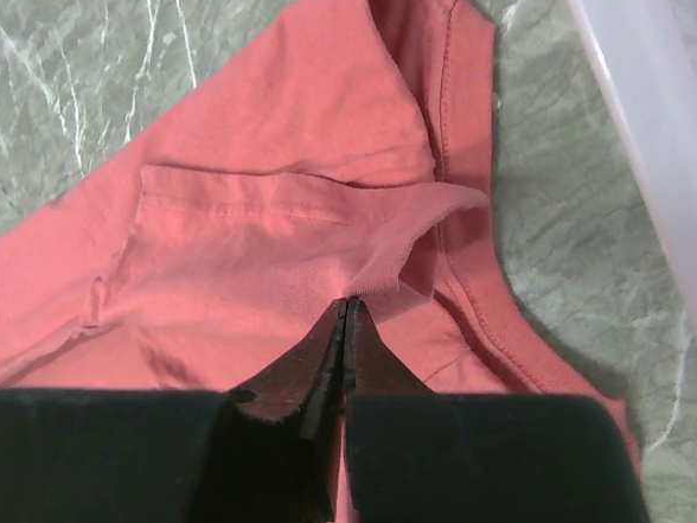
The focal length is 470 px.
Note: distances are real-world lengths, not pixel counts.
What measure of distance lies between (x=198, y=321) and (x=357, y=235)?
109mm

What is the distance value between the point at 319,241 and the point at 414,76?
84 mm

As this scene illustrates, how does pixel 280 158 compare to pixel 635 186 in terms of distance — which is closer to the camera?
pixel 635 186

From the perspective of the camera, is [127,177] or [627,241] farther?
[127,177]

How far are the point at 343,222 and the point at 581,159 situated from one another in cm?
10.3

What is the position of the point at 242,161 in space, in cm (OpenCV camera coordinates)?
(-5.4, -5.1, 23.7)

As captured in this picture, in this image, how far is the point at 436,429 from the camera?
0.105ft

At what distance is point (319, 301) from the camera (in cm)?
20.2

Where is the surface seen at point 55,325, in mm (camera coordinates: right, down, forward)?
(-217, 47, 350)

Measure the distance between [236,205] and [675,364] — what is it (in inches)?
8.33

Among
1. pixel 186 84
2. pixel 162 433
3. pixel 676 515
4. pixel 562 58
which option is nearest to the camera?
pixel 162 433

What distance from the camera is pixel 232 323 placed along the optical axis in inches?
9.65

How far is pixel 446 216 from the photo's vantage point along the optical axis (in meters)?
0.20

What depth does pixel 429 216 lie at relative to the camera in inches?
7.17

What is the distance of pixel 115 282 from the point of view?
0.30 meters

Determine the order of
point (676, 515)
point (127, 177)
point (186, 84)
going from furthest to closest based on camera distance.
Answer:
point (127, 177) → point (186, 84) → point (676, 515)

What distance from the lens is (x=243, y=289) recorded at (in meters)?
0.24

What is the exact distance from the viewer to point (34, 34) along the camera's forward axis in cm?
29.1

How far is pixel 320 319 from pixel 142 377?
0.25 metres

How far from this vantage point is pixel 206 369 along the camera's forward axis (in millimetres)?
297

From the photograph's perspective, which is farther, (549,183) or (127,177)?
(127,177)

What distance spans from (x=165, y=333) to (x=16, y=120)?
180 millimetres

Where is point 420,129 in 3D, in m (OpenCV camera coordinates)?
(0.029, -0.054, 0.188)
